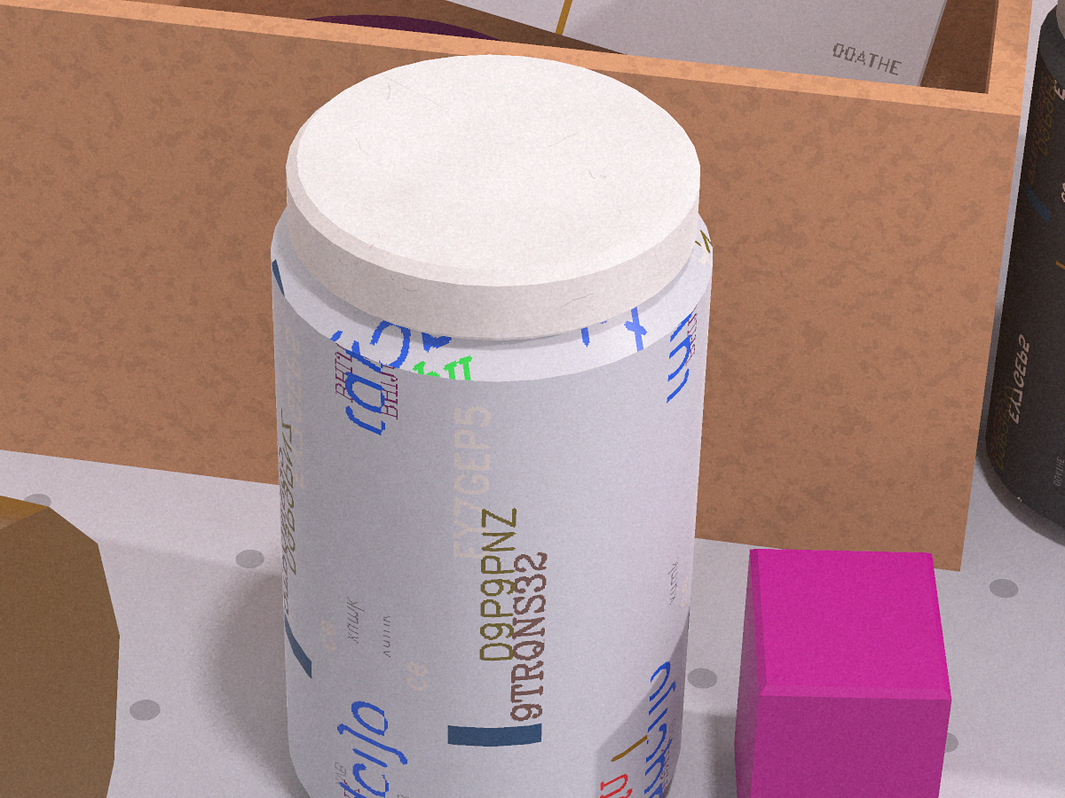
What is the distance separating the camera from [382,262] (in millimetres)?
552

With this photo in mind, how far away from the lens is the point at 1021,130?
0.86 meters

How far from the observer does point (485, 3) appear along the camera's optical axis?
797 millimetres

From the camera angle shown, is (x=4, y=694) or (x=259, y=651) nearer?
(x=4, y=694)

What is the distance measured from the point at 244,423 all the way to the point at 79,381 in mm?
39

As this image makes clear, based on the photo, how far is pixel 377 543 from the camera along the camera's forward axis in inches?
23.05

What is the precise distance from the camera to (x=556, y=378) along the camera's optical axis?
558mm

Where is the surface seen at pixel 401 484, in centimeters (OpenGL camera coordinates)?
(-2.3, -1.5, -57.4)

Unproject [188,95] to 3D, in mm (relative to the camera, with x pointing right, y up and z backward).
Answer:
(-72, 64, -673)

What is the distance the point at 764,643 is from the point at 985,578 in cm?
11.7

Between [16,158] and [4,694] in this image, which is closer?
[4,694]

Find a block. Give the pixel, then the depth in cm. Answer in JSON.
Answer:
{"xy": [841, 676], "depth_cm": 60.3}

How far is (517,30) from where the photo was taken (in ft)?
2.92

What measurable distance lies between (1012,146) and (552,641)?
143 mm

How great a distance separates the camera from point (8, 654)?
0.48 m

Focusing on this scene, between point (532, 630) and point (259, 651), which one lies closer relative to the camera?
point (532, 630)

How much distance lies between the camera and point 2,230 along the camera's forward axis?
0.70 m

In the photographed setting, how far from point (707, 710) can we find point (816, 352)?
8.0 cm
